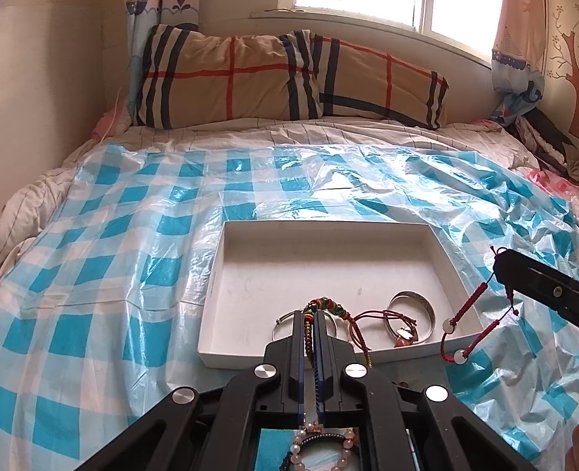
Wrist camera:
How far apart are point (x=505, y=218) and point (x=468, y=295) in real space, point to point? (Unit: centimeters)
Close to 32.3 centimeters.
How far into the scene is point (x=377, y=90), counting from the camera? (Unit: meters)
I'd say 0.823 meters.
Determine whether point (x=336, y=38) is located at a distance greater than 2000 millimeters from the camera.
No.
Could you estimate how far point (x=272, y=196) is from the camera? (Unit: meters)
About 0.471 meters.
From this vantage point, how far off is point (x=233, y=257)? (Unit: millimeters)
That's 334 millimeters.
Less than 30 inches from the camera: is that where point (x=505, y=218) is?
Yes.
